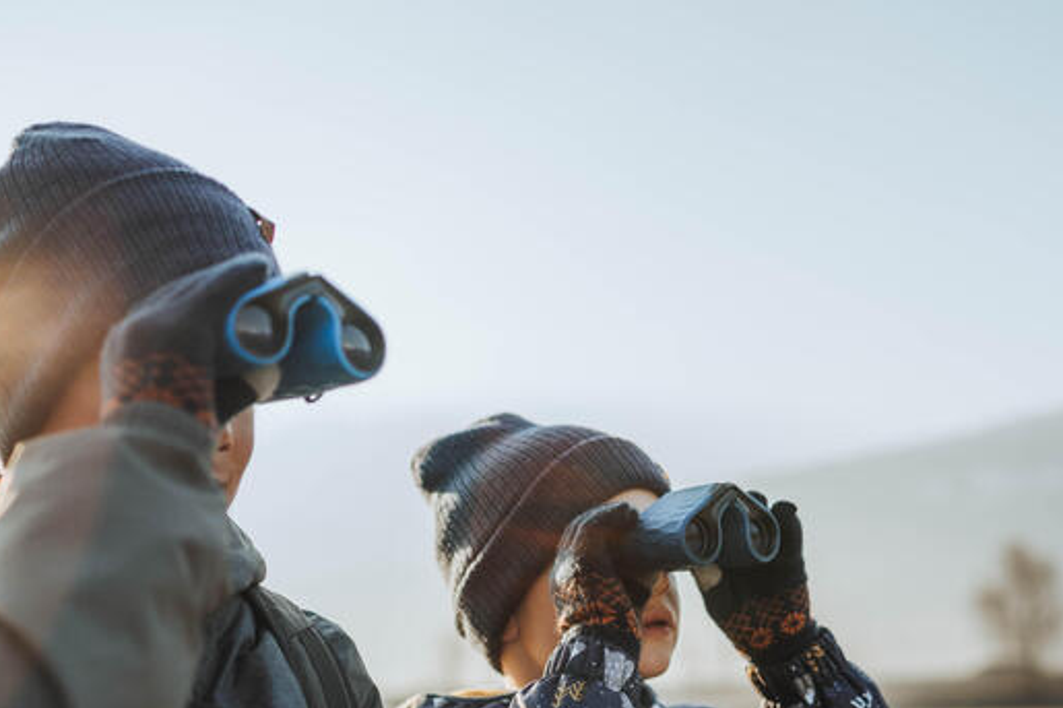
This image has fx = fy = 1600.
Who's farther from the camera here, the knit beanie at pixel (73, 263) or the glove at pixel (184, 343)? the knit beanie
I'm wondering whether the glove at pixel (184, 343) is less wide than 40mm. no
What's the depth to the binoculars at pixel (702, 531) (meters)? 1.235m
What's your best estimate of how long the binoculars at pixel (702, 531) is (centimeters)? 11.9cm
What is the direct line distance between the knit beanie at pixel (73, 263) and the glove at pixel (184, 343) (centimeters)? 18.1cm
